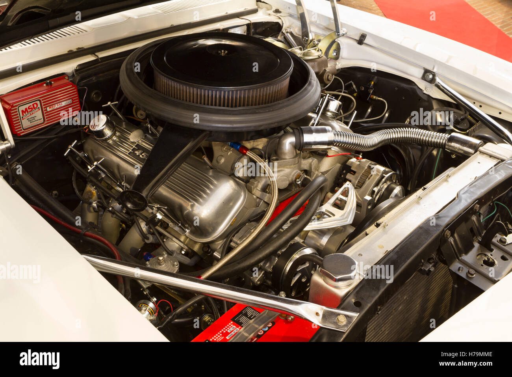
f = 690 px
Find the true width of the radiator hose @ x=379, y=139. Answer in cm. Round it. I'd estimate 5 cm.
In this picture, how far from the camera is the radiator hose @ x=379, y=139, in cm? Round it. The depth is 186 cm.
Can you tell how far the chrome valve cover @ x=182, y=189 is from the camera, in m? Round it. The camera is 1.72 m from the chrome valve cover @ x=182, y=189.
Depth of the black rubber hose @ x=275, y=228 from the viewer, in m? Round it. It's 1.62 m away.
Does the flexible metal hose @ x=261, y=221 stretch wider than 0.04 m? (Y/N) N
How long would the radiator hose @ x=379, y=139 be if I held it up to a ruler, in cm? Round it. It's about 53 cm long.
